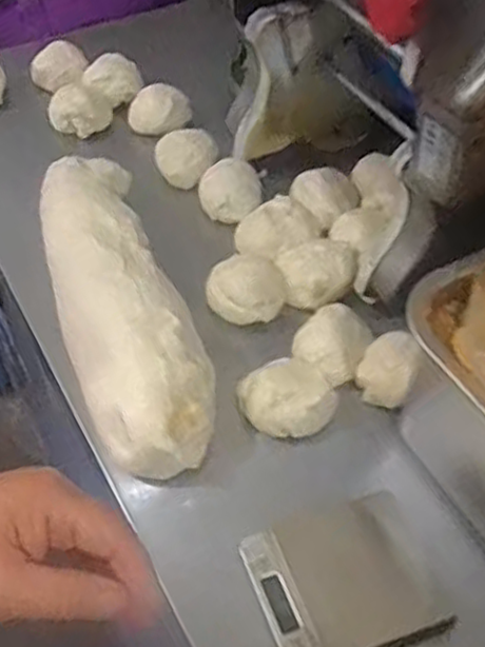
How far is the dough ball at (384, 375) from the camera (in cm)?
62.9
